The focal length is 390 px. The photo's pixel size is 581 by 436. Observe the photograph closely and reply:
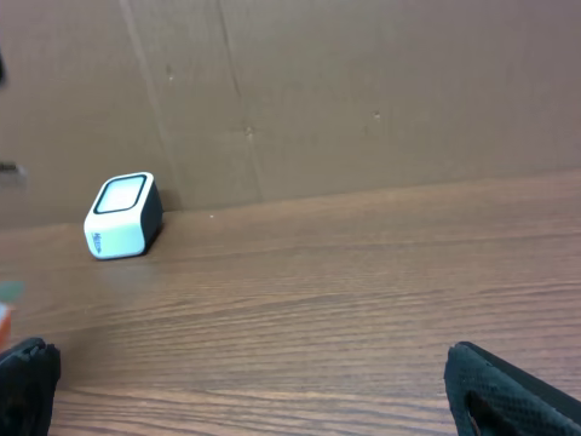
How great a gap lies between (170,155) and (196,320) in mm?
335

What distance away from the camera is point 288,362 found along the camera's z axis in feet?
1.093

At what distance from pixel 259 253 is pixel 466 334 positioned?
256mm

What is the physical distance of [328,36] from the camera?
532mm

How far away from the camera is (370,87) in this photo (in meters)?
0.557

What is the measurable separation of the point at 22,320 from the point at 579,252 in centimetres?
61.8

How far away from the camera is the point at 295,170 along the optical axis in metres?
0.625

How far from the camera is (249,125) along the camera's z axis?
602 millimetres

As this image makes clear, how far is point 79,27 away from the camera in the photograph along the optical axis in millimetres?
565

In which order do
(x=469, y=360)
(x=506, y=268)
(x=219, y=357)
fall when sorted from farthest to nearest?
(x=506, y=268)
(x=219, y=357)
(x=469, y=360)

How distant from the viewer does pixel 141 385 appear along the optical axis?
333 millimetres

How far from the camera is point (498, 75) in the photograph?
53.1 centimetres

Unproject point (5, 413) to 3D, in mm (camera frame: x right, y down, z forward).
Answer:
(-55, 38, 71)

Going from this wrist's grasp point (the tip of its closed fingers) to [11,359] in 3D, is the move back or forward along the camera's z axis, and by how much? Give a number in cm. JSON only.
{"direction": "back", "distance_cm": 2.2}

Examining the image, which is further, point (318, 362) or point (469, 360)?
point (318, 362)

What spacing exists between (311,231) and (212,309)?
18.0 centimetres

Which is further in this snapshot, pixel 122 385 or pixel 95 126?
pixel 95 126

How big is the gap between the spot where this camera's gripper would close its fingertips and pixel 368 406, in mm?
226

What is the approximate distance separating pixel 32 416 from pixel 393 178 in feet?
1.909

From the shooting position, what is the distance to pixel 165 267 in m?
0.512

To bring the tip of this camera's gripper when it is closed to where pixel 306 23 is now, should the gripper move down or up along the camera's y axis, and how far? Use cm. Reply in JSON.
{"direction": "up", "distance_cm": 29.6}

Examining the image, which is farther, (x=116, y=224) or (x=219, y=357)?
(x=116, y=224)

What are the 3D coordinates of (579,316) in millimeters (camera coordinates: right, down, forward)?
(231, 79, 332)

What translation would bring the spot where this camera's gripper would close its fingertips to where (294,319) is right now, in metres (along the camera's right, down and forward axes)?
(0.011, 0.063, 0.287)

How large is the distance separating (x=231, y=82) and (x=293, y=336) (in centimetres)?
38.7

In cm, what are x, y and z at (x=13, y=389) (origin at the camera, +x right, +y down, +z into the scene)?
(-5.4, 3.4, 7.2)

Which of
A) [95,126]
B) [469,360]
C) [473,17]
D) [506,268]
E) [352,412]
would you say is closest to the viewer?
[469,360]
